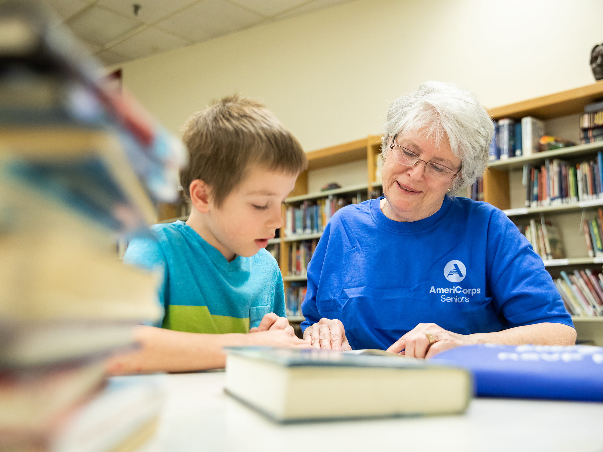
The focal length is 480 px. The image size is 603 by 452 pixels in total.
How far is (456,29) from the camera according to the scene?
13.5 feet

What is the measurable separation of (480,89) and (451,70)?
1.07 ft

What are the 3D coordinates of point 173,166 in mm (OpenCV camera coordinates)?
(-85, -40, 318)

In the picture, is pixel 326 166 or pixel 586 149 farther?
pixel 326 166

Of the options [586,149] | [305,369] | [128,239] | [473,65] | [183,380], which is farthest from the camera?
[473,65]

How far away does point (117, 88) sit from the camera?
228mm

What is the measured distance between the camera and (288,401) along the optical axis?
39cm

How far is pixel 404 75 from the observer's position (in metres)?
4.33

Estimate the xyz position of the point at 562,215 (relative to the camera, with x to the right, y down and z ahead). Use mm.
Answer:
(1844, -77, 3438)

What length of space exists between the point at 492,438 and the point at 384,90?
4328mm

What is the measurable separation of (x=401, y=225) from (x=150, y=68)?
5.46 metres

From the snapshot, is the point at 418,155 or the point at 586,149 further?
the point at 586,149

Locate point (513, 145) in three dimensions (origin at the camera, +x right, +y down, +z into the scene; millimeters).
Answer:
(1517, -574, 3466)

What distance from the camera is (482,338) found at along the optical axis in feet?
3.53

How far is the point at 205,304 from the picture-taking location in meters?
1.11

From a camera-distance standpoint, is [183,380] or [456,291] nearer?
[183,380]

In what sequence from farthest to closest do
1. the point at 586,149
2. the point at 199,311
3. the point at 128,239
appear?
the point at 586,149
the point at 199,311
the point at 128,239

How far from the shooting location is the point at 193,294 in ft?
3.58

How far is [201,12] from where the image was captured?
16.4 ft

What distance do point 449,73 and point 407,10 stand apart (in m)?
0.77

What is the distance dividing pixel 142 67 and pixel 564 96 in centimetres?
489

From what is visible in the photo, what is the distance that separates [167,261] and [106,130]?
0.89 metres

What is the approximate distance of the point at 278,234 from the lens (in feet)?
15.6
